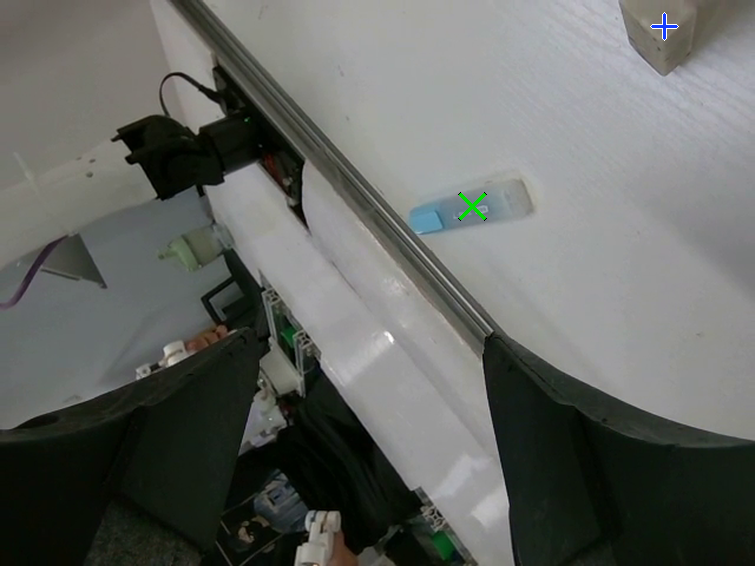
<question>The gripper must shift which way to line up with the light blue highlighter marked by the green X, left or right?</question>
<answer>right</answer>
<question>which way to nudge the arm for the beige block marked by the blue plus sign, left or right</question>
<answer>right</answer>
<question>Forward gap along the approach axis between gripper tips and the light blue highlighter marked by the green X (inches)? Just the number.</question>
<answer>6.0</answer>
